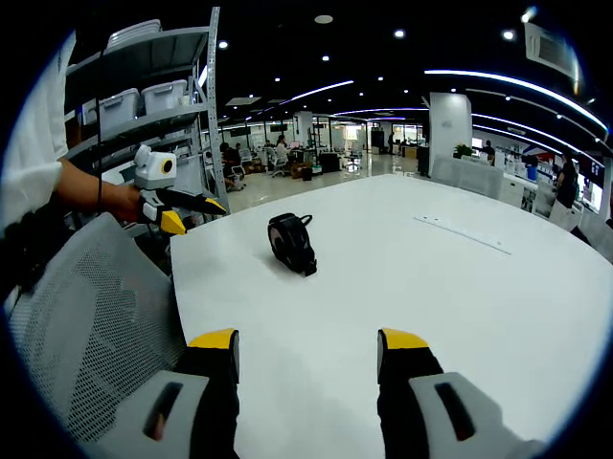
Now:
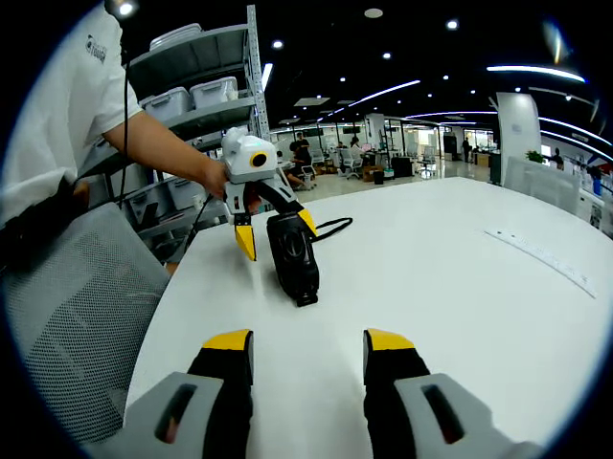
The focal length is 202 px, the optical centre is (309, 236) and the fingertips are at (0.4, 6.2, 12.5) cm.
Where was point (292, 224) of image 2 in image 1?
[294, 223]
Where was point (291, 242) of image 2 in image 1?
[300, 234]
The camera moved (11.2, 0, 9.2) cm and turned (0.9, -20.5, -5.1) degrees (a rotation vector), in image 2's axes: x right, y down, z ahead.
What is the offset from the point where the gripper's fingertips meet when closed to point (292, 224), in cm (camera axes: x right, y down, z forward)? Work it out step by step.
In image 1: (294, 223)
Lens distortion: small
Corrected for the turn = (294, 223) rotated by (-0.9, 20.5, 5.1) degrees = (369, 228)
Shift in x = 369 − 292 = 77 px
Pixels from centre = 369 − 309 = 60 px
Depth = (focal length × move right − pixels from centre × move ahead) ÷ shift = (202 × 11.2 − 60 × 9.2) ÷ 77 = (2262.4 − 552) ÷ 77 = 1710.4 ÷ 77 = 22.2 cm
Right of the camera = (x − centre x) × depth ÷ focal length = (292 − 309) × 22.2 ÷ 202 = -1.9 cm
Down from the camera = (y − centre y) × depth ÷ focal length = (224 − 236) × 22.2 ÷ 202 = -1.3 cm
From the fingertips = (right, down, depth) − fingertips = (-1.9, -1.3, 22.2) − (0.4, 6.2, 12.5) = (-2.3, -7.5, 9.7) cm
Between the fingers? no
